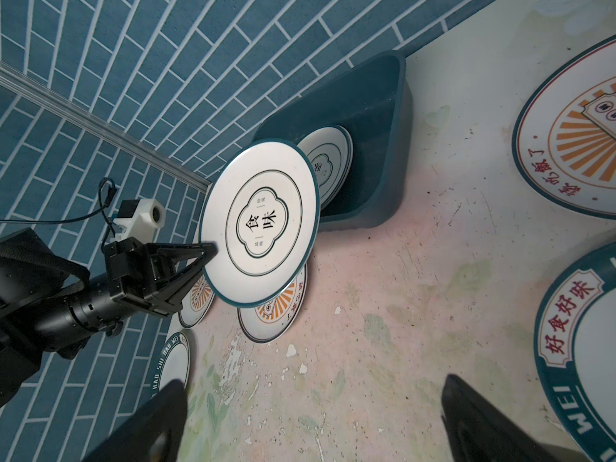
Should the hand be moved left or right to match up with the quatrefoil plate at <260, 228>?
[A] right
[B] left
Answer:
B
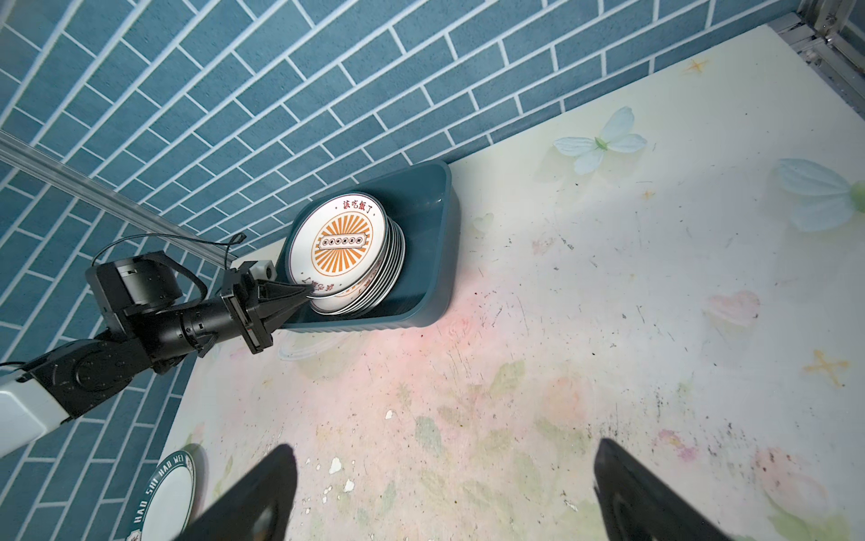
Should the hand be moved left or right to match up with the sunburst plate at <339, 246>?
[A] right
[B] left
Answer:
B
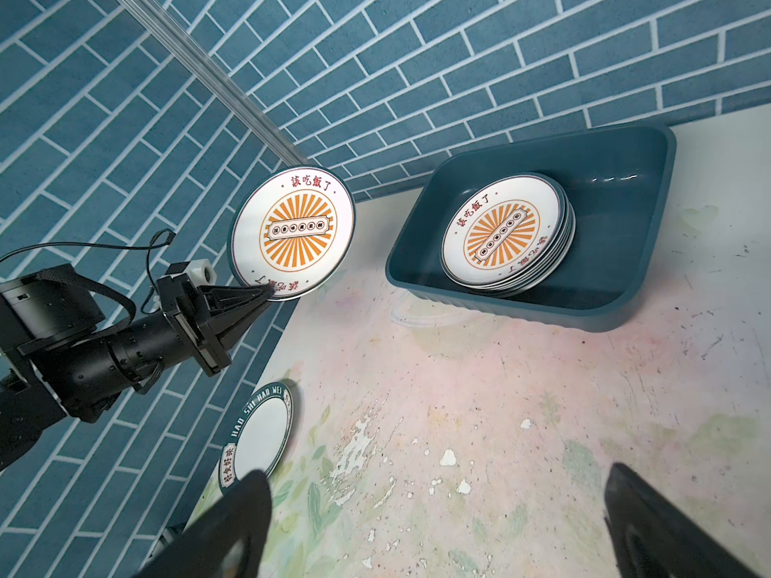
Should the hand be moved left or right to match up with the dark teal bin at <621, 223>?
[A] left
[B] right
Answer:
B
